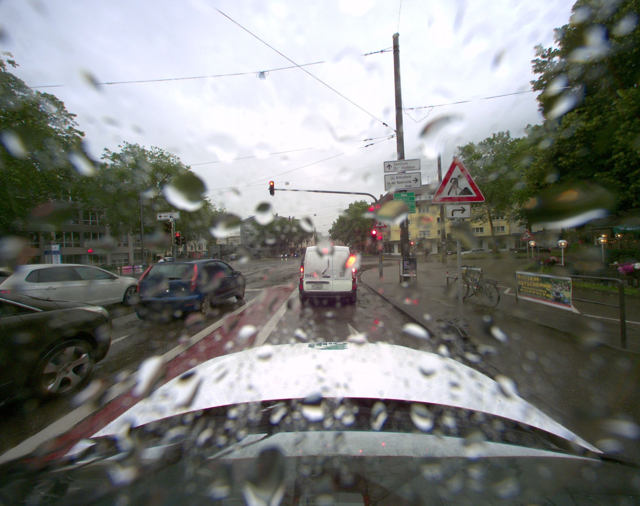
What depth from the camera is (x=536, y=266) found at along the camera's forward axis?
1570 cm

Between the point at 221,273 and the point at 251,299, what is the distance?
1.57m

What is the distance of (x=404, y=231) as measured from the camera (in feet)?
38.1

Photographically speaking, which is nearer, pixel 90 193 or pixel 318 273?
pixel 318 273

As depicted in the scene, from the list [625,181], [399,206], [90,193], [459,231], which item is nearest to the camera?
[399,206]

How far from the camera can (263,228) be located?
251 ft

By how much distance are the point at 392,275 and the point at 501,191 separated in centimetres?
2847

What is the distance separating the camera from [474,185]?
12.5 ft

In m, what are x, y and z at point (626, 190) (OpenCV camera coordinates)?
(14.76, -2.94, 11.70)

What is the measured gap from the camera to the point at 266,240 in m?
79.9

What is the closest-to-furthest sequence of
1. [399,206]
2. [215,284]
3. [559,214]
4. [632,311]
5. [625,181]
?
[215,284]
[632,311]
[399,206]
[625,181]
[559,214]

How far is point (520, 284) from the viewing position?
546cm

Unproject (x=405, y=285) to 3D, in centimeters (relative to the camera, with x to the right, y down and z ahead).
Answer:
(382, 156, 1126)

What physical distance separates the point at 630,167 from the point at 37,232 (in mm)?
69613

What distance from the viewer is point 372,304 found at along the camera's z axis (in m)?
6.74

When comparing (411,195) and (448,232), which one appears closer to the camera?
(411,195)

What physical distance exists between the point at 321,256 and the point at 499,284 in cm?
469

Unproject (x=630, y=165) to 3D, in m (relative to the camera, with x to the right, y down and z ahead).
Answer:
(14.75, -4.09, 11.55)

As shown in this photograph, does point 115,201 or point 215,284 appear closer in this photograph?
point 215,284

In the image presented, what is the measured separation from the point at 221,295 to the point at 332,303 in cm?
311

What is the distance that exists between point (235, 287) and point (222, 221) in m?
76.2

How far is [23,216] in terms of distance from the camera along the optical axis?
2630cm

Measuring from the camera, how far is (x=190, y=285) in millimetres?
5436
